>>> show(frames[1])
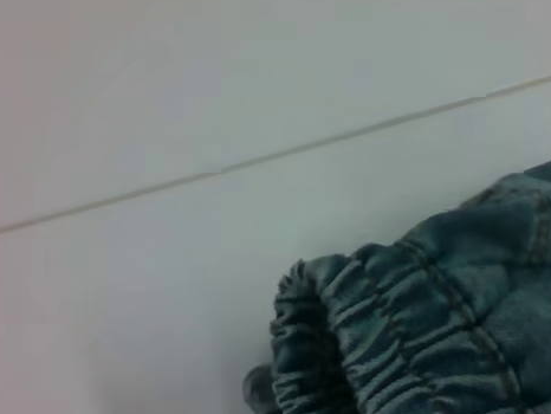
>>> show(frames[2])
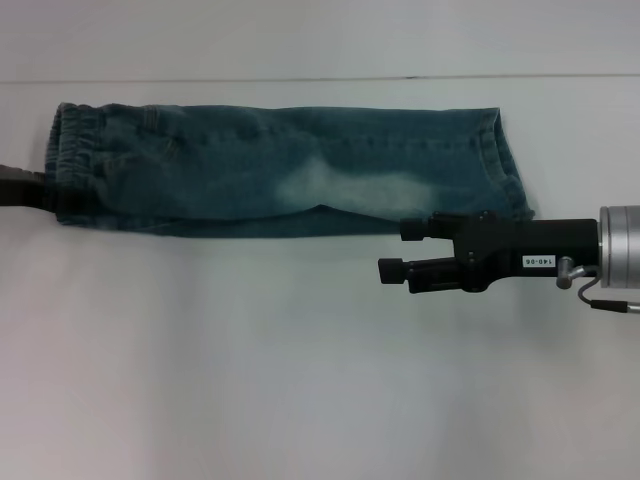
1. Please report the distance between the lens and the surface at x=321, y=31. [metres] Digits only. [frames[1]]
0.397
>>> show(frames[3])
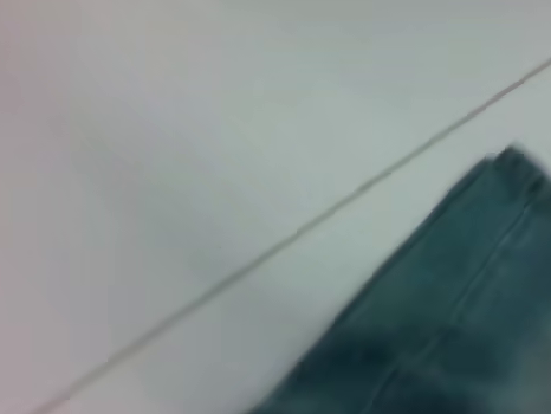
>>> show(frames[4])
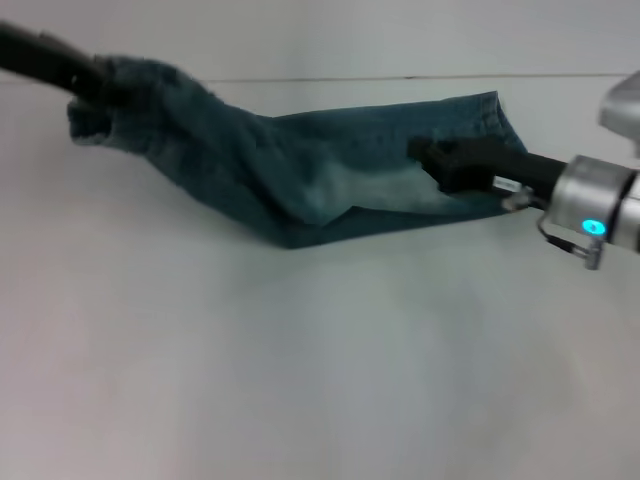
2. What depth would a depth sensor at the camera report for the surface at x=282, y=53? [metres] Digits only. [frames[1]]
0.384
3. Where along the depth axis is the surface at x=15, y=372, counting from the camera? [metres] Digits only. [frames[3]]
0.400
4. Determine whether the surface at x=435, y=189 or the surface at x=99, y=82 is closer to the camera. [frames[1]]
surface at x=435, y=189
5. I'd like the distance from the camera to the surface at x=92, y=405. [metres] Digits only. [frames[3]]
0.390
